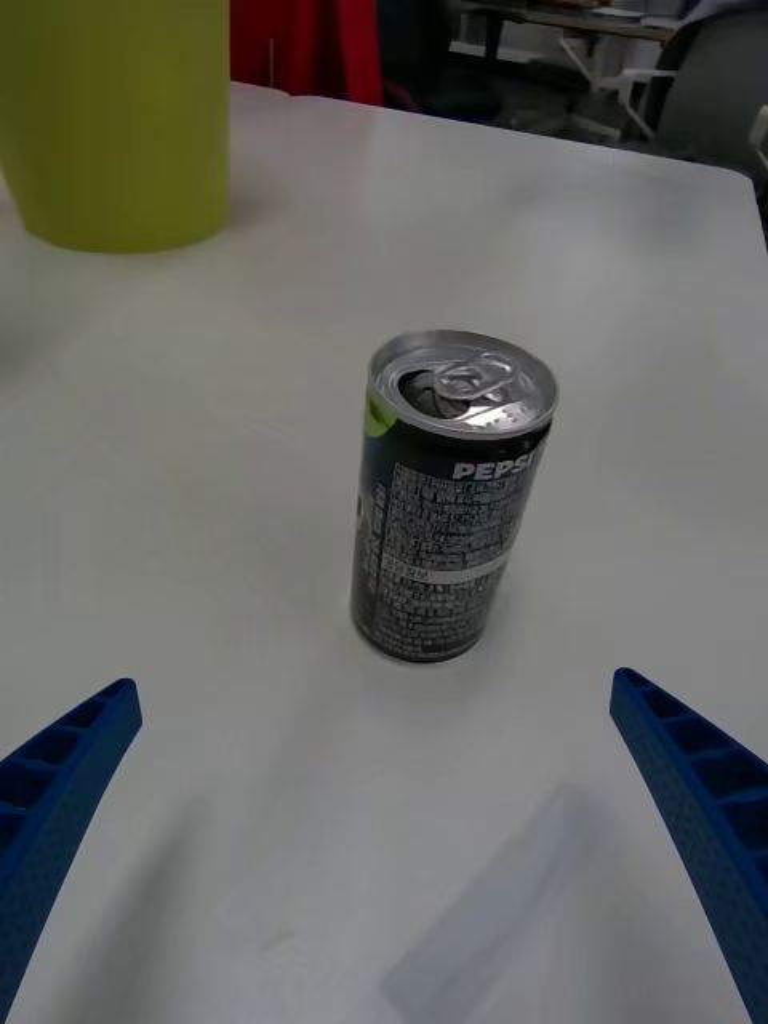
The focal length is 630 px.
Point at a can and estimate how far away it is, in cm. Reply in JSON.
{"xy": [453, 498], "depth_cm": 16.6}
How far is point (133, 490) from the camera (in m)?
0.28
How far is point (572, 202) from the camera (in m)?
0.62
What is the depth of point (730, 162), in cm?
213.1
